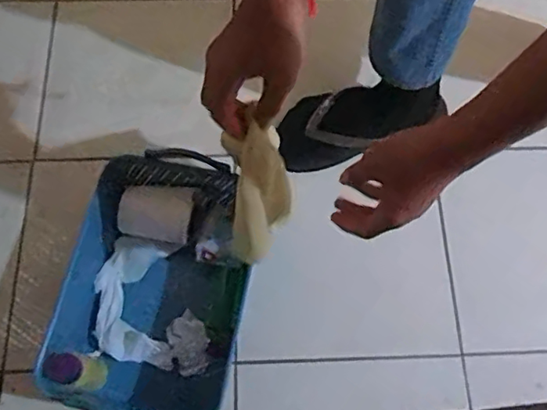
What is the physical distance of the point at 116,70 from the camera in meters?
0.883

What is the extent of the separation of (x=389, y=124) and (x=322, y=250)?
20.9 cm

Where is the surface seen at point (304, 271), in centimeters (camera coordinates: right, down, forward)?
(4.3, 9.2, 78.2)

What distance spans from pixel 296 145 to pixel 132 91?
0.273m

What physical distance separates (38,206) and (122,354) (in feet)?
0.822

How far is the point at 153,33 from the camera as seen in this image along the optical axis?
0.917 meters

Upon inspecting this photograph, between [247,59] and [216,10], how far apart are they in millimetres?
504

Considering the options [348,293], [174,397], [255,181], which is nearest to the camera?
[255,181]

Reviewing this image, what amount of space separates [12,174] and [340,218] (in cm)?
55.3

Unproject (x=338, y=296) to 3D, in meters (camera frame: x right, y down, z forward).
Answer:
(0.090, 0.127, 0.777)

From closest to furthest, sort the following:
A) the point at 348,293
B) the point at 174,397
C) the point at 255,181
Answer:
1. the point at 255,181
2. the point at 174,397
3. the point at 348,293

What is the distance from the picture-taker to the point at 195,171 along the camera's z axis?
0.717 metres

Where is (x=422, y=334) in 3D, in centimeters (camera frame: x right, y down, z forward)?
(20.2, 17.5, 75.7)

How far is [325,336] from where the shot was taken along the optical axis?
29.74 inches

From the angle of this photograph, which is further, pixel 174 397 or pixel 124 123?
pixel 124 123

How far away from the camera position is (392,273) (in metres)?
0.791

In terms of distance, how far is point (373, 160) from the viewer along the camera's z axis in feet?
1.521

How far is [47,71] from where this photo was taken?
870 mm

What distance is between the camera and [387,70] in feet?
2.437

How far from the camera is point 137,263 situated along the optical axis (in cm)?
75.4

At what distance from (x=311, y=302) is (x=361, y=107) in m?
0.289

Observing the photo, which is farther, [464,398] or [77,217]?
[77,217]
